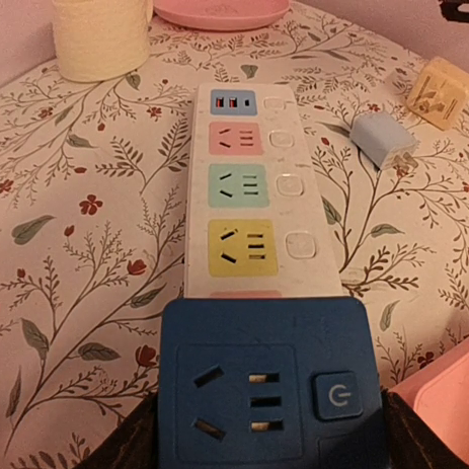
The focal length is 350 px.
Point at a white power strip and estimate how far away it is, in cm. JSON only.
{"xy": [257, 230], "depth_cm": 18.1}
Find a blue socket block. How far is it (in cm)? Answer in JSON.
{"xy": [268, 397], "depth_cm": 8.0}
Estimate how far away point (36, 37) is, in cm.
30.4
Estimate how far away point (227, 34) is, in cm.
37.4
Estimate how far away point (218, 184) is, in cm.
19.4
